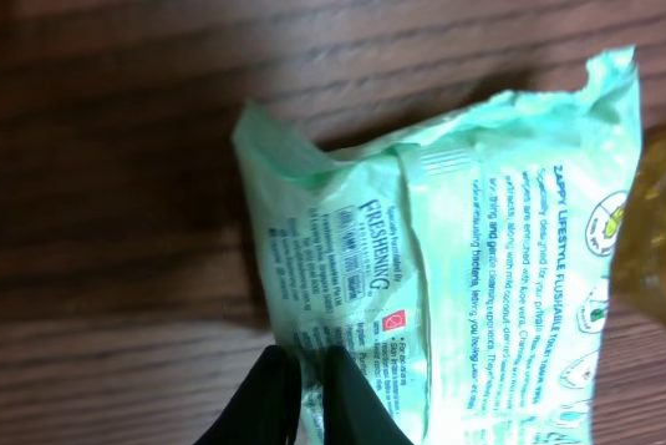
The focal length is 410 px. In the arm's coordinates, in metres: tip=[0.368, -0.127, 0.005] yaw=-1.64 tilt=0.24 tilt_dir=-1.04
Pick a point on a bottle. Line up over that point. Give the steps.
Bottle: at (656, 262)
Going straight down, the gripper lands at: (298, 368)
Offset right in the picture ~ 0.103 m
Offset up in the picture ~ 0.017 m
Picture right, in the arm's axes = (cos(yaw), sin(yaw)) = (cos(-1.64), sin(-1.64)) = (-0.069, -0.998)
Picture up, in the arm's axes = (-sin(yaw), cos(yaw)) = (0.998, -0.069)
Move = offset right * picture right + offset up * picture up = 0.103 * (-0.069, -0.998) + 0.017 * (0.998, -0.069) = (0.010, -0.104) m
New position = tip + move = (0.368, -0.127) + (0.010, -0.104) = (0.378, -0.231) m
Distance to move = sqrt(0.010**2 + (-0.104)**2) = 0.104 m
Lined up before the move (within 0.02 m)? 0.104 >= 0.02, so no
